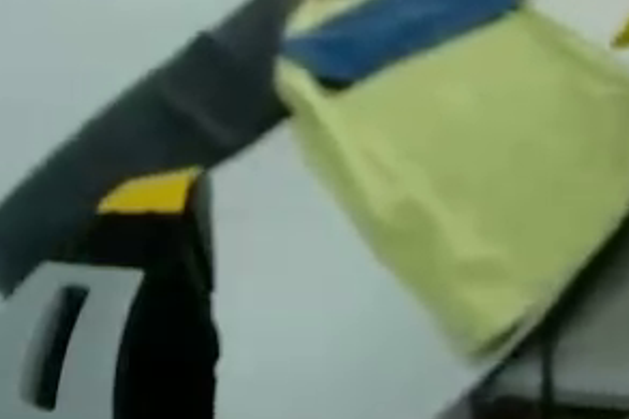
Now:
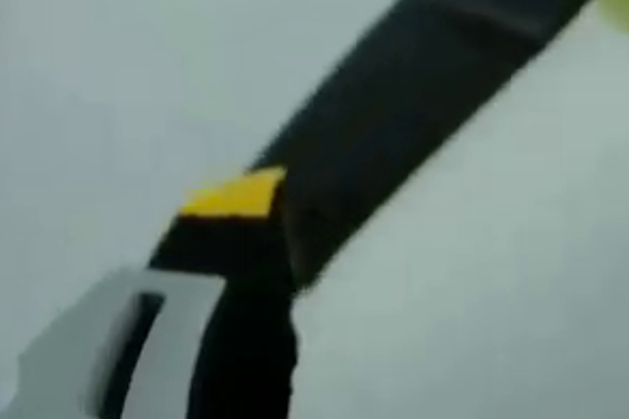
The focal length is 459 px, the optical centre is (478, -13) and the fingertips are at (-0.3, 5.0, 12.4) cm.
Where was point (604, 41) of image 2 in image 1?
[285, 162]
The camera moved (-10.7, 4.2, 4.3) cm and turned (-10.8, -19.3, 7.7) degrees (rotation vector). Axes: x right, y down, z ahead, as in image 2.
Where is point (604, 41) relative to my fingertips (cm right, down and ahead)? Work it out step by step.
Match in image 1: (285, 162)
Lens distortion: too large to triangulate
Depth by eye: about 30.9 cm
Right of the camera: about 8.8 cm
Down from the camera: about 3.8 cm
Offset = (right, down, depth) - fingertips = (8.8, 3.8, 30.9) - (-0.3, 5.0, 12.4) = (9.1, -1.2, 18.5) cm
Between the fingers? no
